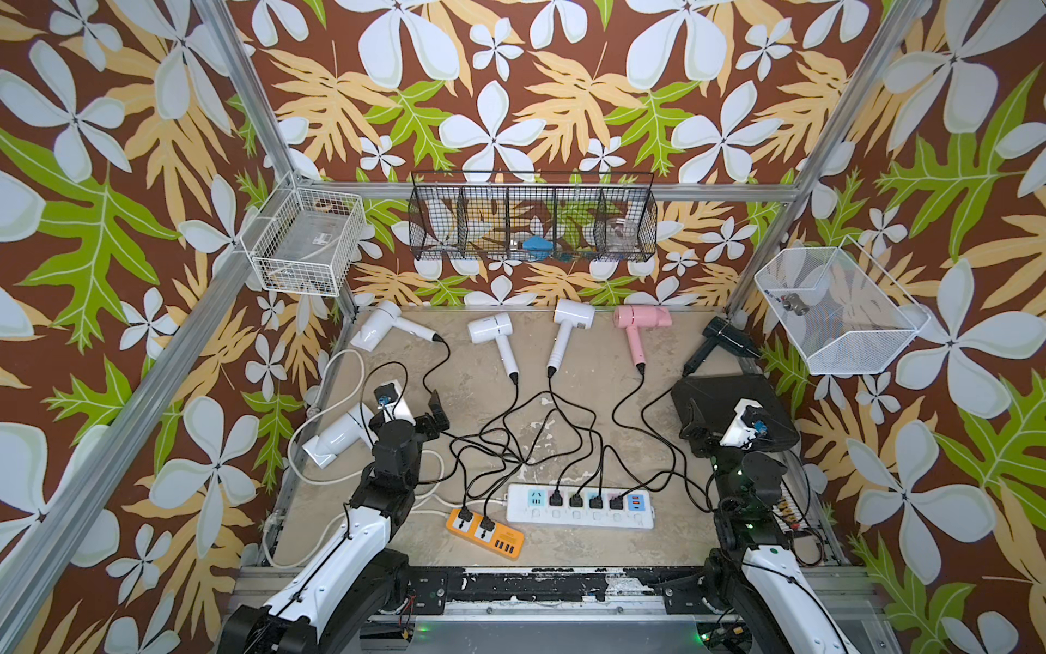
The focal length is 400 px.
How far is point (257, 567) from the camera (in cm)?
83.0
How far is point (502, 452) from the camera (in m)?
0.93
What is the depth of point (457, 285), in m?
1.21
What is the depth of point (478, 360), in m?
1.11
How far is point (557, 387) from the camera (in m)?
1.06
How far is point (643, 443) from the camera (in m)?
0.95
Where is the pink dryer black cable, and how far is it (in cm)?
(596, 502), 81.4 cm
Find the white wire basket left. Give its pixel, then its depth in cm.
(296, 240), 87.1 cm
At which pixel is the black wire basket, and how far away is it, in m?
(462, 216), 0.983 m
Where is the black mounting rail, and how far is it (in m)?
(681, 591), 0.749 m
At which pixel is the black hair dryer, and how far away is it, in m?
(730, 337), 1.115 m
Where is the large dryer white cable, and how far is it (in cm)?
(294, 469), 91.8 cm
